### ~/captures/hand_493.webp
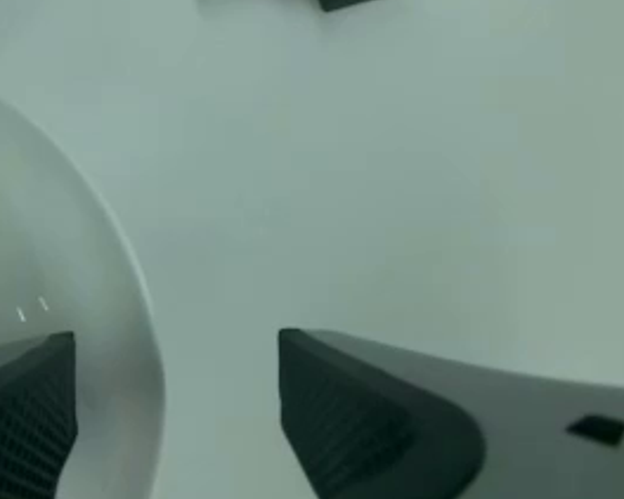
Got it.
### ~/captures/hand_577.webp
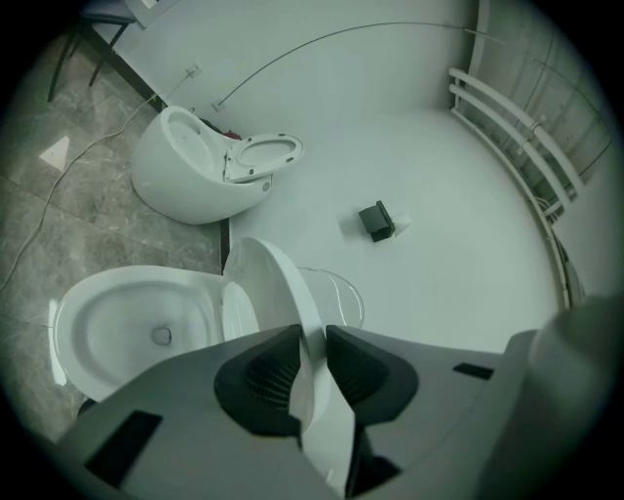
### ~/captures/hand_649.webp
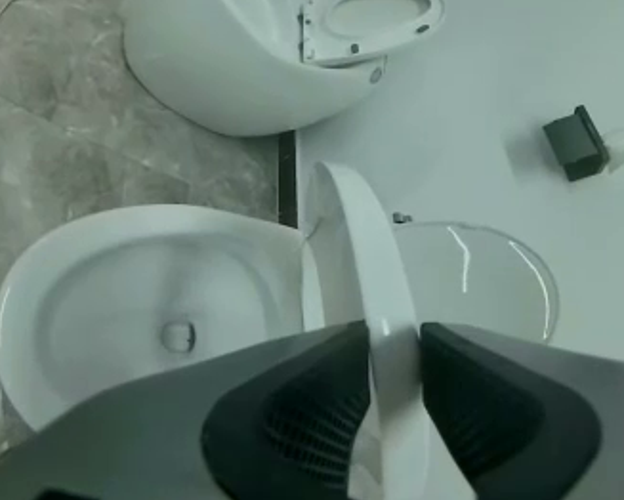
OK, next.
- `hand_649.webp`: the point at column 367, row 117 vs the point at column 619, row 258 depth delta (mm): 526
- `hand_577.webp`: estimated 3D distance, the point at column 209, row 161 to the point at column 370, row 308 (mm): 1173
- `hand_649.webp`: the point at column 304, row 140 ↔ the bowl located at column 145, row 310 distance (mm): 913
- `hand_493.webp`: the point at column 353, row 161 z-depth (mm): 400
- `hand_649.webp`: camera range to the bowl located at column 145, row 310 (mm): 557
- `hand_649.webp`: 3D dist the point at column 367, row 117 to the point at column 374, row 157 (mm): 186
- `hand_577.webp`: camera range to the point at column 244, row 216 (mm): 1072
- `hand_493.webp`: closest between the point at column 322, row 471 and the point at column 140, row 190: point at column 322, row 471
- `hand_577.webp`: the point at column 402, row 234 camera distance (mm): 740
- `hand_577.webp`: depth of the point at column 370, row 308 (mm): 686
